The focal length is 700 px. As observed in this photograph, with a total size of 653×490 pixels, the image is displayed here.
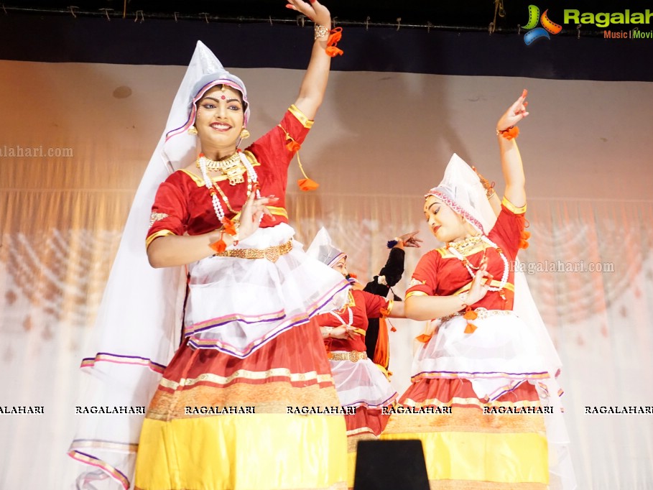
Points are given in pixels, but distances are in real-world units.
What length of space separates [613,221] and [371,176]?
4.92 ft

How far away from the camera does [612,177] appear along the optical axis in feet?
14.2

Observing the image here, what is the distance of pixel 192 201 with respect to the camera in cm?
244

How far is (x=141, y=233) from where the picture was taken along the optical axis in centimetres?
255

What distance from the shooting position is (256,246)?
236 centimetres

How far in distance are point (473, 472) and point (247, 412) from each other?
3.76 ft

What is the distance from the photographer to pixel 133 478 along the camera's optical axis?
236 centimetres

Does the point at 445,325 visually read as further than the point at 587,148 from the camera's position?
No

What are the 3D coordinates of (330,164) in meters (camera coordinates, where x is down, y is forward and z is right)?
(-0.48, 4.20, 0.03)

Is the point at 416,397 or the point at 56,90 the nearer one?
the point at 416,397

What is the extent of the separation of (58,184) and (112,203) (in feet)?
1.10

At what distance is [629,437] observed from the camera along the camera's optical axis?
4006 millimetres

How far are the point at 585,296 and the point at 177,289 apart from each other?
2647 mm

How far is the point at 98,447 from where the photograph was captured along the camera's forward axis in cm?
232

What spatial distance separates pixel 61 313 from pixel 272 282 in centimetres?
212

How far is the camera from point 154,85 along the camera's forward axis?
4.17 metres

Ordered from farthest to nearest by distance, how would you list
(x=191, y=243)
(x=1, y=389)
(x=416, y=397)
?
(x=1, y=389)
(x=416, y=397)
(x=191, y=243)

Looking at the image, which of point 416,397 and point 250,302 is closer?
point 250,302

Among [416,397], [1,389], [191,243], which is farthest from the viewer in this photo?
[1,389]

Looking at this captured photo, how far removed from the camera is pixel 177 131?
2.62m

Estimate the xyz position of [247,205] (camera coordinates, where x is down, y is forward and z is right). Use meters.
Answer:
(-0.13, 2.19, -0.25)

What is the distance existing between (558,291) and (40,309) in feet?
9.87

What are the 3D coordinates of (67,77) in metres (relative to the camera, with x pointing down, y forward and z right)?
(-1.01, 4.19, -1.55)
